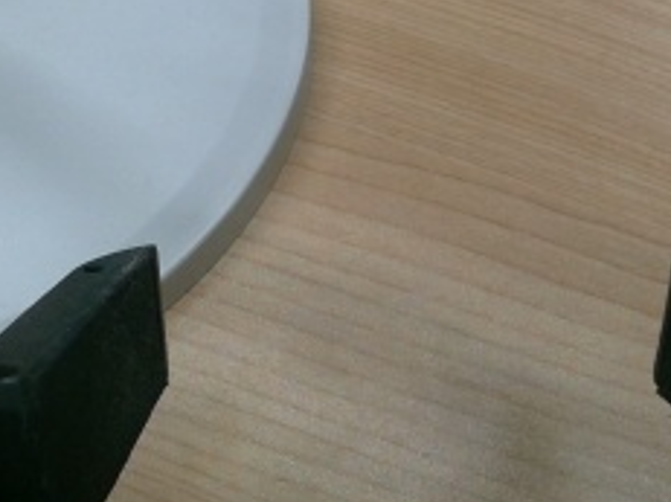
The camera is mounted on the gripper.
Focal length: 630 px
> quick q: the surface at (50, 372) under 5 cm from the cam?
no
